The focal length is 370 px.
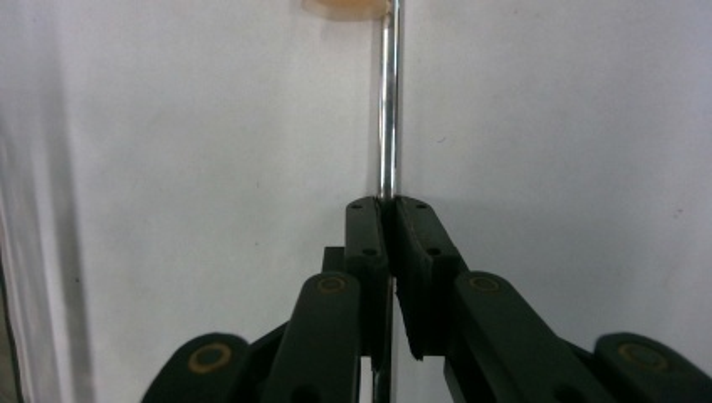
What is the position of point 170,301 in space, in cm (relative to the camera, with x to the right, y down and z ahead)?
(-6.1, 3.3, 11.9)

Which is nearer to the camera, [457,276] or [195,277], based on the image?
[457,276]

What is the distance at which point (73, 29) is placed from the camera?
0.336 ft

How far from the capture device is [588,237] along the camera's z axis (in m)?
0.104

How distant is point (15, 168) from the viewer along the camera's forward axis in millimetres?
113

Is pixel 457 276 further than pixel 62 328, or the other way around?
pixel 62 328

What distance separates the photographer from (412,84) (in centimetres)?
9.8

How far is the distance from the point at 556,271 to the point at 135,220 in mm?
129

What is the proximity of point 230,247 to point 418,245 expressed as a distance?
66mm

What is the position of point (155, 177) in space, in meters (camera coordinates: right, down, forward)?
(-0.061, -0.008, 0.110)

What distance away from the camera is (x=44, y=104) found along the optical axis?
108 mm

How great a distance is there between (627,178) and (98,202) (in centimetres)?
15.6

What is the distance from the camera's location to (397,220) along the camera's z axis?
0.089 meters

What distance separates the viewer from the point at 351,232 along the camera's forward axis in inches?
3.16

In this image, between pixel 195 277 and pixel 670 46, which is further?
pixel 195 277

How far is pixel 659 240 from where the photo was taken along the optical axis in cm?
10.2

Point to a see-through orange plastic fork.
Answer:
[348, 9]

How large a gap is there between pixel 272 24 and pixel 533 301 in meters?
0.109

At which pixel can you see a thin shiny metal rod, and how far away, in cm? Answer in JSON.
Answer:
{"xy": [387, 109], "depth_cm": 10.0}
